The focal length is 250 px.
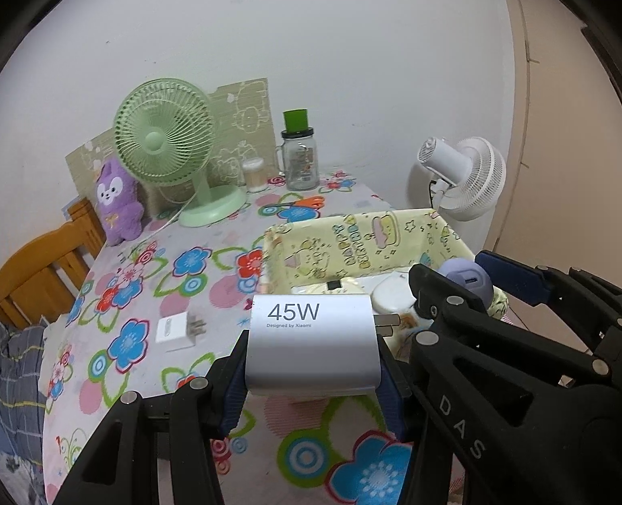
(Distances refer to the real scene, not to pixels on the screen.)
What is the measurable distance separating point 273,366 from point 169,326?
0.778 ft

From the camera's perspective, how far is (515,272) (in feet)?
0.328

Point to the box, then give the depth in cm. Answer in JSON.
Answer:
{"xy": [348, 245], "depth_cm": 27.6}

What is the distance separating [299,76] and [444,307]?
2.158 feet

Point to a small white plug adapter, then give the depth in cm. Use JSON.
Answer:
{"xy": [181, 332], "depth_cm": 25.1}

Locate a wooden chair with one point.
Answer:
(38, 269)

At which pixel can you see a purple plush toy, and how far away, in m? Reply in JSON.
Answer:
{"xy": [116, 201], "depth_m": 0.451}

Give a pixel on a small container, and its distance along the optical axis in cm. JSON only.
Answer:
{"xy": [255, 176], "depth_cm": 57.6}

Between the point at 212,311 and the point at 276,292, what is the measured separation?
0.138 meters

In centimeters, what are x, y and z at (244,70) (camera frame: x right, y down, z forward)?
(-16.1, -45.6, 47.6)

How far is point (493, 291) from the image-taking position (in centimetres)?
11.6

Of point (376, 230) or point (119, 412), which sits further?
point (376, 230)

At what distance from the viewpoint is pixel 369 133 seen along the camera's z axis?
0.671m

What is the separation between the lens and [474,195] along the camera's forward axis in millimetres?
578

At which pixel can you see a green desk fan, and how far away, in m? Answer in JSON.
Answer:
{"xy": [166, 140], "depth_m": 0.340}

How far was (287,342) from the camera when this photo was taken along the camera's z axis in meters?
0.096

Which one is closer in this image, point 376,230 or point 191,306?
point 376,230

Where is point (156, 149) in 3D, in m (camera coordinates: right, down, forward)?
(-0.265, -0.185, 0.342)

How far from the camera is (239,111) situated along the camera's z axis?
538 millimetres

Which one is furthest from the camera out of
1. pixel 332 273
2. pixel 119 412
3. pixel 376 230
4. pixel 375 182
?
pixel 375 182

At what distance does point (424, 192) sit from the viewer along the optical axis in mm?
860

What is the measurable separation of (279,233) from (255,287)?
108 millimetres

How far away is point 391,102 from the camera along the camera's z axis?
2.049 feet
